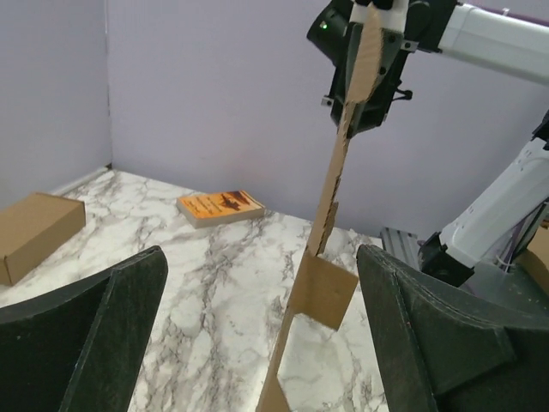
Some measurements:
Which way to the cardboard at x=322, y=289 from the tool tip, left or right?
Right
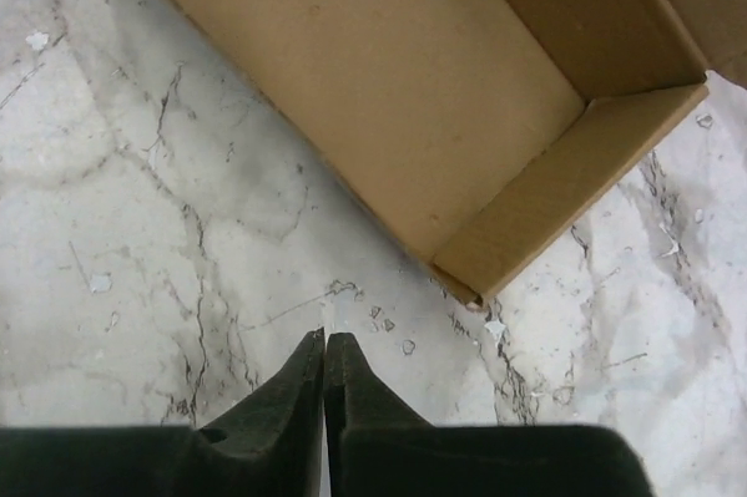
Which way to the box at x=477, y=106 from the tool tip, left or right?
Right
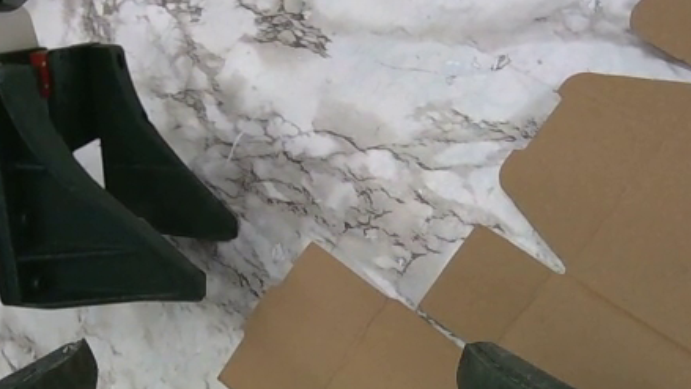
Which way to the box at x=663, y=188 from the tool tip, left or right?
Right
